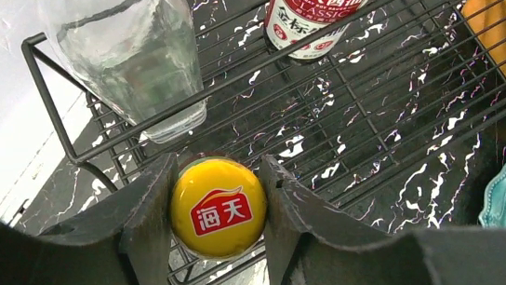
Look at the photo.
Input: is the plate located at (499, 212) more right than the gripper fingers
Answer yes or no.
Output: Yes.
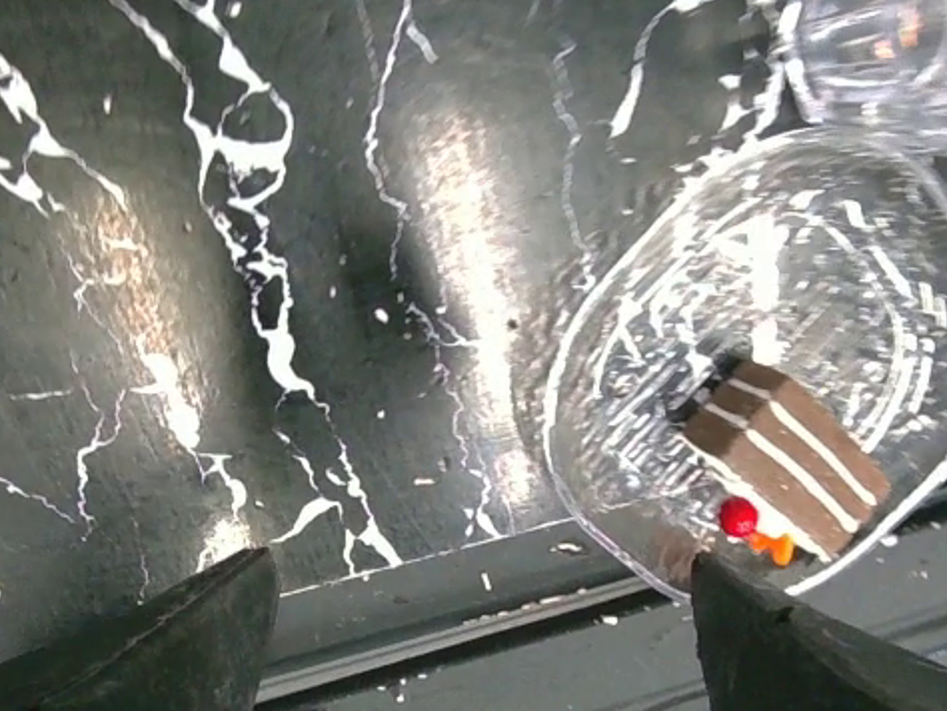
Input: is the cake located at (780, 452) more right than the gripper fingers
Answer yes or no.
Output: Yes.
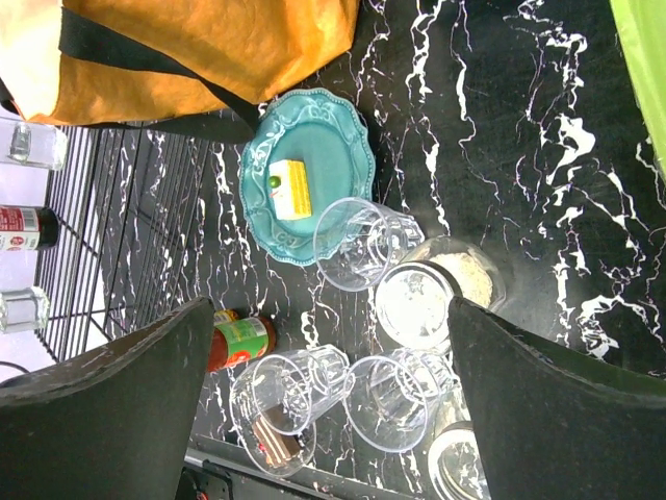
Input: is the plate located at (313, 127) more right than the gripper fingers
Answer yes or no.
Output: No.
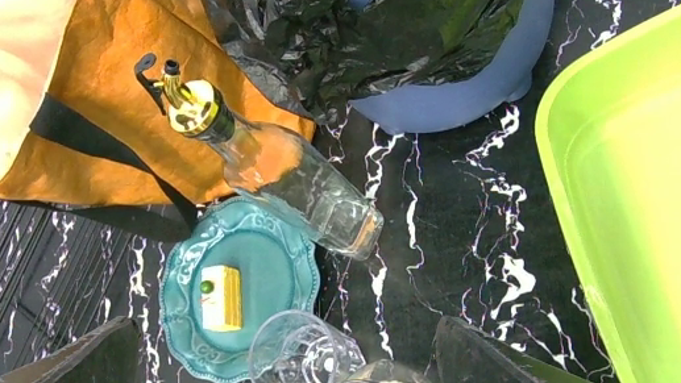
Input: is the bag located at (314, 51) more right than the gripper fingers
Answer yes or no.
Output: Yes.
